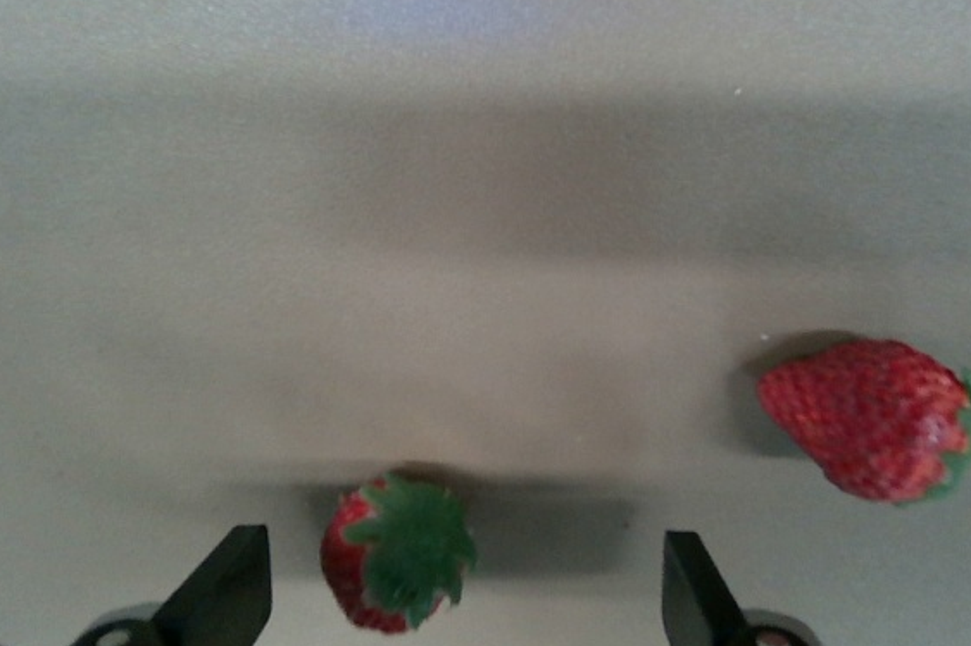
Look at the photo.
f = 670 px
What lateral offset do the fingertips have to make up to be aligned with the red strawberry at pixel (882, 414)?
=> 7.8 cm right, more or less.
